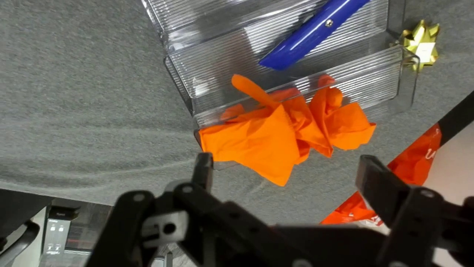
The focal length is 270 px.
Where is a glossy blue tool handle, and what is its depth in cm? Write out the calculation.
Pixel: (314, 35)
Endpoints: (306, 22), (322, 41)
Apparent size = sqrt((322 - 306)**2 + (41 - 22)**2) = 25 px
Physical size ~ 2.8 cm
Distance from the camera = focal length * physical size / apparent size = 270 * 2.8 / 25 = 30.2 cm
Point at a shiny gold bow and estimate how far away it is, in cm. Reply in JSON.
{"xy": [421, 44], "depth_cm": 33.7}
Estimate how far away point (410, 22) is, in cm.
34.5
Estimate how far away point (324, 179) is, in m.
0.552
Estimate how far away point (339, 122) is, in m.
0.318
